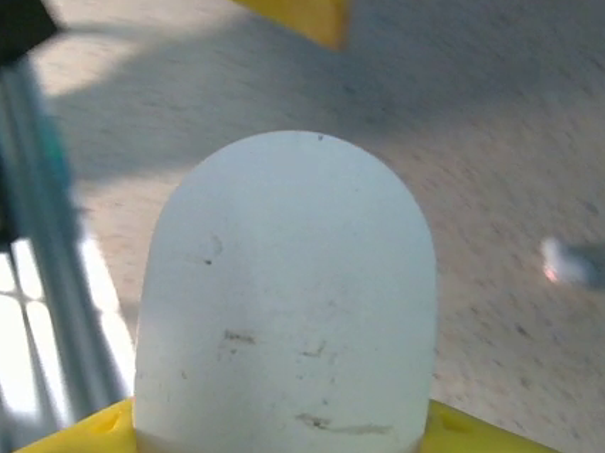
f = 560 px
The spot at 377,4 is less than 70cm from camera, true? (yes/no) yes
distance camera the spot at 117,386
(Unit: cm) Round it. roughly 31cm
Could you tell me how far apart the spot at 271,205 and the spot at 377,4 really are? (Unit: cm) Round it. roughly 35cm
